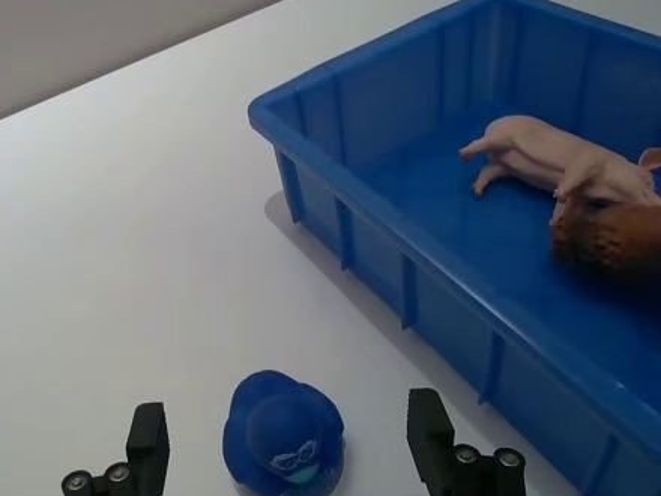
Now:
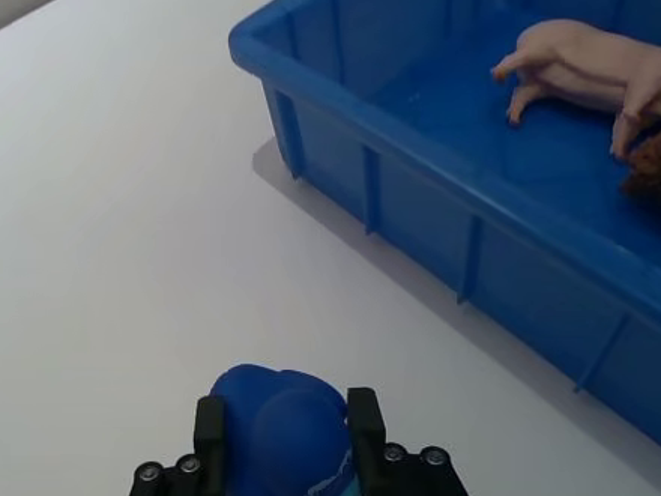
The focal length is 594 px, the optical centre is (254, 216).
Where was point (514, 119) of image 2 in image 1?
[478, 192]
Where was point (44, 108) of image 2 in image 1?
[108, 150]
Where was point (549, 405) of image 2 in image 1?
[460, 412]
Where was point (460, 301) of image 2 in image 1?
[404, 327]
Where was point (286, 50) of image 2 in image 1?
[294, 121]
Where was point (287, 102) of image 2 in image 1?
[289, 162]
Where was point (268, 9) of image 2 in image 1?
[282, 89]
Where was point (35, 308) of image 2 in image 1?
[78, 301]
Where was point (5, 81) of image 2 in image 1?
[80, 125]
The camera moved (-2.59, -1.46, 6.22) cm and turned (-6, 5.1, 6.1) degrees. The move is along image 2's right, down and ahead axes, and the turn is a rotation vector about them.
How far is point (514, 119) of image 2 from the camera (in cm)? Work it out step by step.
Match in image 1: (478, 192)
Lens distortion: small
Without the rotation = (478, 192) rotated by (6, -5.1, -6.1) degrees = (415, 110)
Shift in x = 415 − 514 = -99 px
Pixels from centre = 415 − 254 = 161 px
Depth = (focal length × move right − pixels from centre × move ahead) ÷ shift = (594 × (-2.59) − 161 × 6.22) ÷ (-99) = (-1538.46 − 1001.42) ÷ (-99) = -2539.88 ÷ (-99) = 25.7 cm
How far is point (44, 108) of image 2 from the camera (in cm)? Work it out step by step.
Match in image 1: (108, 150)
Lens distortion: small
Without the rotation = (108, 150) rotated by (6, -5.1, -6.1) degrees = (38, 103)
Shift in x = 38 − 44 = -6 px, too small to triangulate
Depth ≈ 33.4 cm
